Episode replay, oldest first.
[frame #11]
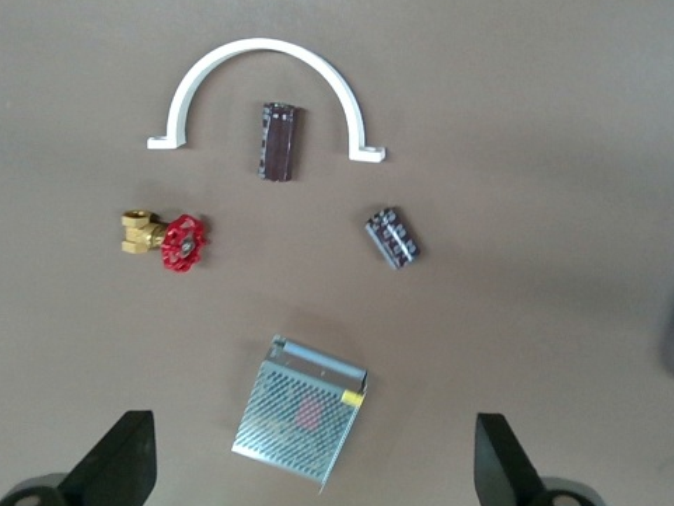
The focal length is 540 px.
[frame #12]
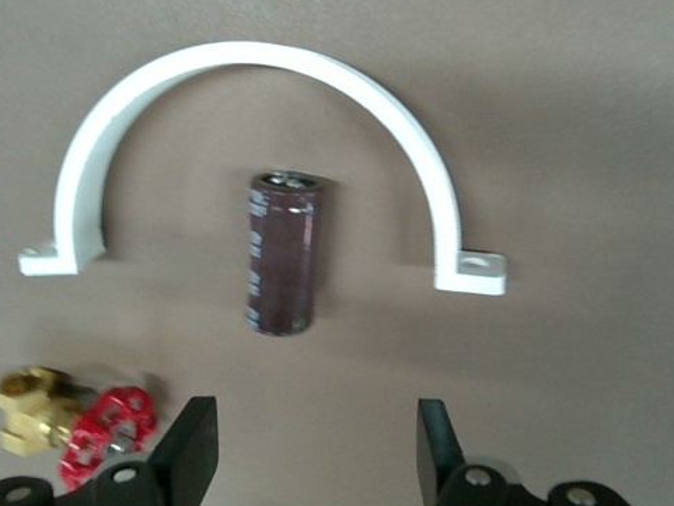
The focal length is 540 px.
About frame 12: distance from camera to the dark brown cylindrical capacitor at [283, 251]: 21.1 centimeters
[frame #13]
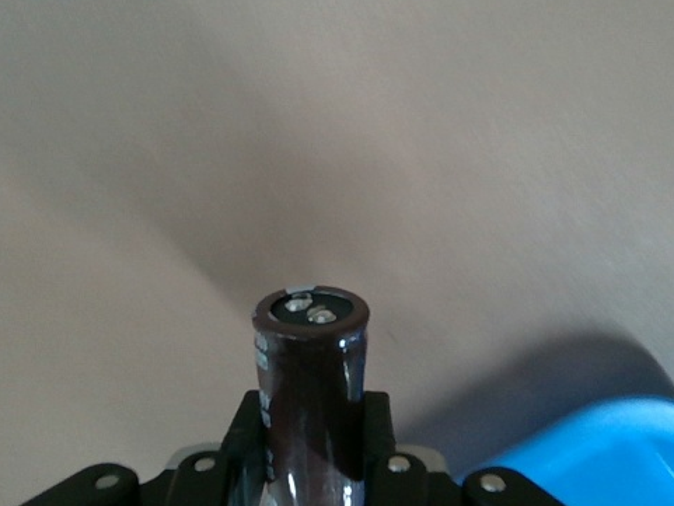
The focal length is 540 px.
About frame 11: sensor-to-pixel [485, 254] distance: 47.7 centimeters
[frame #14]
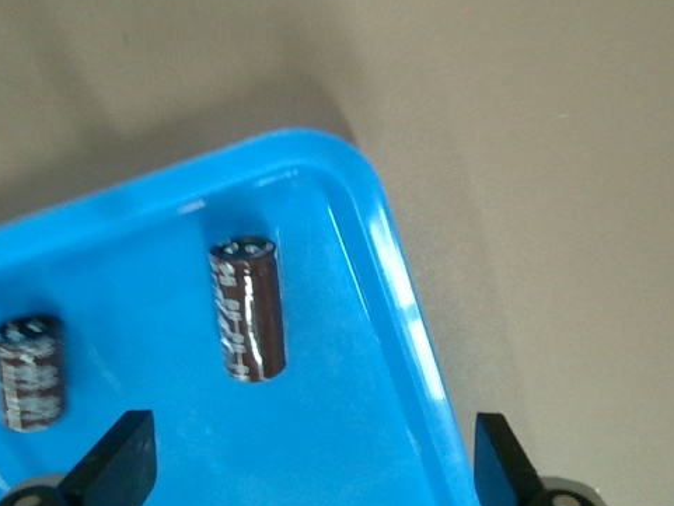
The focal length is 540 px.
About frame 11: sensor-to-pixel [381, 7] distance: 42.1 centimeters
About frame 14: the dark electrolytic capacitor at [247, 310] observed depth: 23.6 centimeters
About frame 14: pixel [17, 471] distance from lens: 28.9 centimeters
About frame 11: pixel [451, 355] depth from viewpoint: 51.4 centimeters
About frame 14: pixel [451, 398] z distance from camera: 30.0 centimeters
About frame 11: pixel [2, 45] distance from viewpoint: 47.0 centimeters
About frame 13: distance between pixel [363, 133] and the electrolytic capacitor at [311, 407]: 10.5 centimeters
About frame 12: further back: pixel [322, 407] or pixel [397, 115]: Pixel [322, 407]
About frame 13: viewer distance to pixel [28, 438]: 25.7 centimeters
